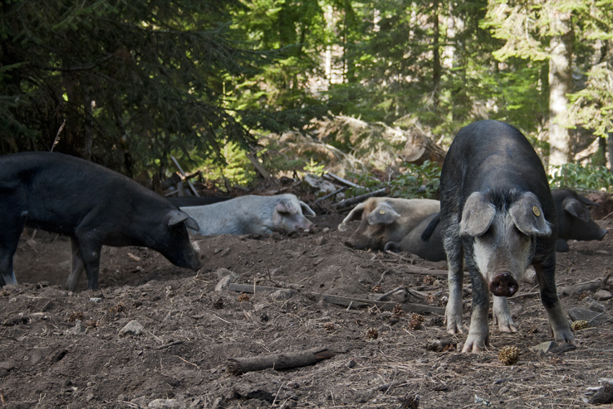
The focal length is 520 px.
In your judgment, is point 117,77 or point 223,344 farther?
point 117,77

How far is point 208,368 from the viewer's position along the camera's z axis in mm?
2881

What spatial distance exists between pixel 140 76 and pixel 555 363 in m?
6.86

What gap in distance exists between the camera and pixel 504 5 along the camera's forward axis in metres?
13.4

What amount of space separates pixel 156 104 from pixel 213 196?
3282 mm

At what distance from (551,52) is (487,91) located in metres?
3.19

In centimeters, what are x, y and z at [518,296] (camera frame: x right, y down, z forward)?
(179, 78, 436)

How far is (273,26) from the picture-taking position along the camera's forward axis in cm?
1633

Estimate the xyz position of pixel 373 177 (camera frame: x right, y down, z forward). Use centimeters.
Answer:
(150, -61, 1152)

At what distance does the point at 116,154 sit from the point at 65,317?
515 centimetres

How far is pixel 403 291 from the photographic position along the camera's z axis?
423 centimetres

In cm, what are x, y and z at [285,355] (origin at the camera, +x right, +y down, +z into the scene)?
(-12, 83, 285)

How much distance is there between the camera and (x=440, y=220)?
161 inches

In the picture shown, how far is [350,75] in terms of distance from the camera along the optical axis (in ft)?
64.7

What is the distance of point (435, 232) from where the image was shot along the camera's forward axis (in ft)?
20.1

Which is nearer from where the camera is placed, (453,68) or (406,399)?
(406,399)

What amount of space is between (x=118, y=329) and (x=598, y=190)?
888cm

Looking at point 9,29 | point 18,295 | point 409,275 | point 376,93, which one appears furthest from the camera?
point 376,93

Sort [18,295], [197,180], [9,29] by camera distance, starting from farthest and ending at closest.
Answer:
1. [197,180]
2. [9,29]
3. [18,295]

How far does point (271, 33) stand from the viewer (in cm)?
1609

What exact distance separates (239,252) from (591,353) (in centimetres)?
420

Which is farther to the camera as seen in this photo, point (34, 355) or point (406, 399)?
point (34, 355)

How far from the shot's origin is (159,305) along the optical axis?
4012 mm
